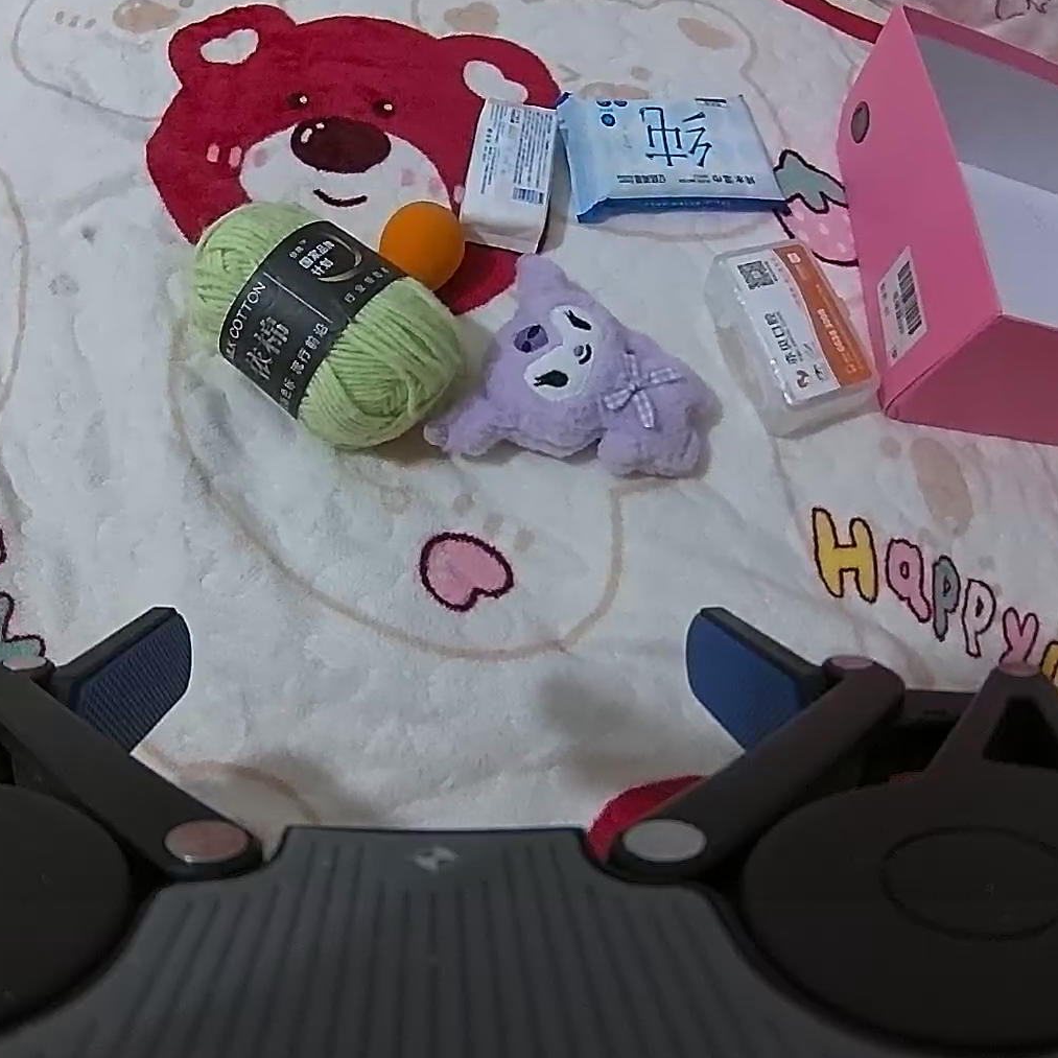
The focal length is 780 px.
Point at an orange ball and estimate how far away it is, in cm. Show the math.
Location: (423, 239)
Edge pixels: (391, 216), (460, 262)
Span in pixels = √((460 − 391)² + (262 − 216)²) = 83 px
Actual span ≈ 3.9 cm
Depth = focal length × actual span / span in pixels = 780 × 3.9 / 83 = 36.7 cm
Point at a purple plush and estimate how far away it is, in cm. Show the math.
Location: (568, 375)
Edge pixels: (491, 352), (696, 466)
Span in pixels = √((696 − 491)² + (466 − 352)²) = 235 px
Actual span ≈ 10.2 cm
Depth = focal length × actual span / span in pixels = 780 × 10.2 / 235 = 33.9 cm
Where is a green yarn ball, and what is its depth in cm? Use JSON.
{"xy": [395, 361], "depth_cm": 28.7}
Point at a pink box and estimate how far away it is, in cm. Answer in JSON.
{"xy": [1056, 262], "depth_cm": 38.5}
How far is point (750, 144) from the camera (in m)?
0.40
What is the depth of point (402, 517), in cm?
32.3
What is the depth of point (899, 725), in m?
0.08
